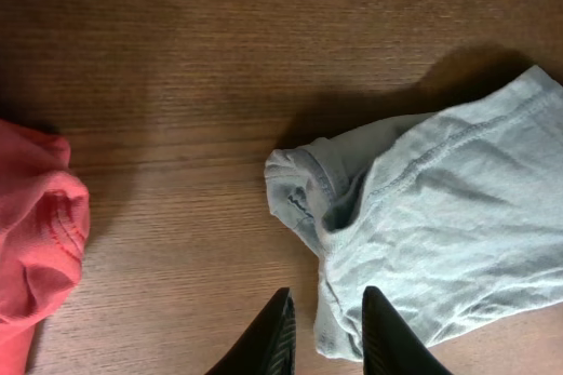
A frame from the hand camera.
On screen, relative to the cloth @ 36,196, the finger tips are lower.
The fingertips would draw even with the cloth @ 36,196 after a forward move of 2 cm.
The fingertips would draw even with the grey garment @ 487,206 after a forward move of 9 cm.
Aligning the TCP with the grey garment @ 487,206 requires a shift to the right.
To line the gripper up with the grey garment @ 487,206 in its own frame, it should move 8 cm to the right and 2 cm down.
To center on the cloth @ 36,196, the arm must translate left.
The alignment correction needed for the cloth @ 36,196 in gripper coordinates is 9 cm to the left and 2 cm up.
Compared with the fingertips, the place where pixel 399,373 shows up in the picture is lower.
